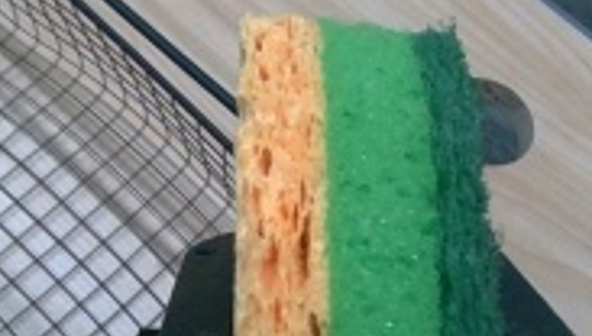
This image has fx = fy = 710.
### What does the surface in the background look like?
Pale wood grain

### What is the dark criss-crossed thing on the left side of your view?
It is a wire mesh, like the side of a basket or rack.

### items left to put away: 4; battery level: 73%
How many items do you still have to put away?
You have 4 items left to put away.

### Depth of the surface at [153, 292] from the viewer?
Looking through the camera, the surface at [153, 292] is about 29.2 centimetres away.

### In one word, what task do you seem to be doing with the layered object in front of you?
Holding

